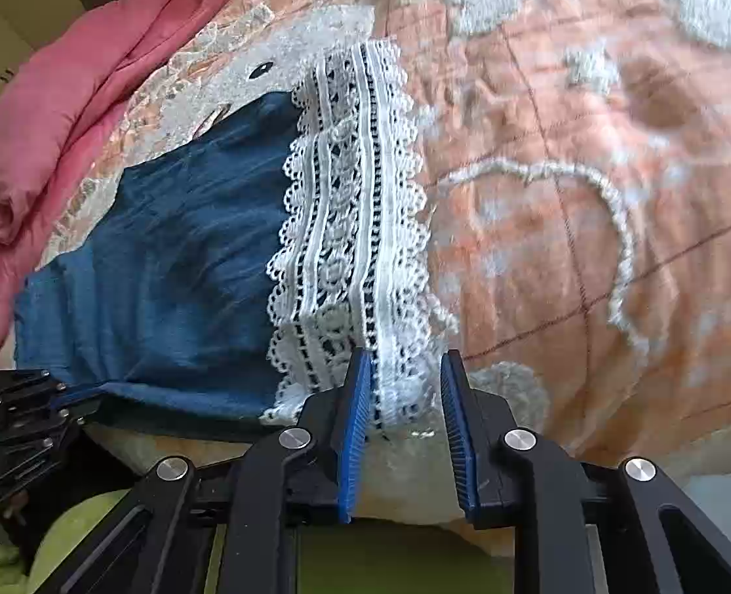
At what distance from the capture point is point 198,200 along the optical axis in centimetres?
24.9

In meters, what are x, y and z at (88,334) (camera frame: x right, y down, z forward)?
(-0.248, 0.038, 0.296)

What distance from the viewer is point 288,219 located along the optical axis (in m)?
0.19

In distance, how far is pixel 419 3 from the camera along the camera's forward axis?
0.23 m

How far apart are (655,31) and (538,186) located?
0.12 m

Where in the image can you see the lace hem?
(355, 224)

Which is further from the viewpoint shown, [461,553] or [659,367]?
[461,553]

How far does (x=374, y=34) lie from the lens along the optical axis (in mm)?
244

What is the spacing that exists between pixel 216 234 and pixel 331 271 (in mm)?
90

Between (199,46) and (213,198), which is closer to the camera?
(213,198)

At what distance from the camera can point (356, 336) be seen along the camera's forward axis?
14.4 cm

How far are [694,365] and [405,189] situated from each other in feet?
0.43

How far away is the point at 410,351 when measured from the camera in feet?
0.47

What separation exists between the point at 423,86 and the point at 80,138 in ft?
2.77

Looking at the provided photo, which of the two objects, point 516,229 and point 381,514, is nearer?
point 516,229

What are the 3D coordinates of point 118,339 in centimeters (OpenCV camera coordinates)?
(-19.1, 3.7, 26.7)

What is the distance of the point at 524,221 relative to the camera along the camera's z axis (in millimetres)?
139

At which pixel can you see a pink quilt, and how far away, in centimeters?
[79, 93], 57.9 centimeters

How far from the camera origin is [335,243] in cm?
16.4
